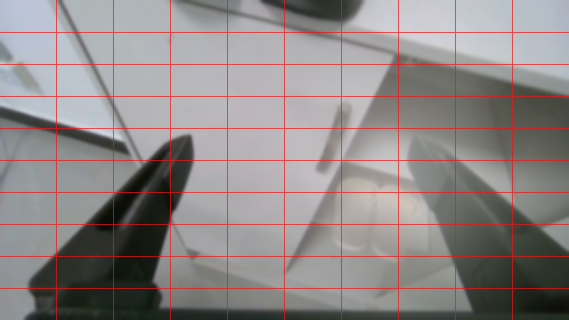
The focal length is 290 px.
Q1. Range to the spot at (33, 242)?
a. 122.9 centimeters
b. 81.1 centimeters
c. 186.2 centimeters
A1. b.

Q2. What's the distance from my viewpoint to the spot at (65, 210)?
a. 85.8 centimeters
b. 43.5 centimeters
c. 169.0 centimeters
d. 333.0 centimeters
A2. a.

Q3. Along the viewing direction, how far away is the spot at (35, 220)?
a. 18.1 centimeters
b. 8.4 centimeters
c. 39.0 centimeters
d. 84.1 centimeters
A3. d.

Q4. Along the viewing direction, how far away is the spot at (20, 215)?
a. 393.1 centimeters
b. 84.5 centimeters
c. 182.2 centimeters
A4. b.

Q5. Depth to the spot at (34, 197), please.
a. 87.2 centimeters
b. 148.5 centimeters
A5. a.

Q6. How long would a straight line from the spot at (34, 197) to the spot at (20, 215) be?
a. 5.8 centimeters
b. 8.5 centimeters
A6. a.

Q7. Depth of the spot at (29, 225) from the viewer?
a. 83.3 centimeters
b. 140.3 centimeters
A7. a.

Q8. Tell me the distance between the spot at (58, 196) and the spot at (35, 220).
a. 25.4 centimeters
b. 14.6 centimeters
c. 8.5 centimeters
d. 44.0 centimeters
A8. c.

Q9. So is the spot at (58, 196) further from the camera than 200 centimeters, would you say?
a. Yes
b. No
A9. b.

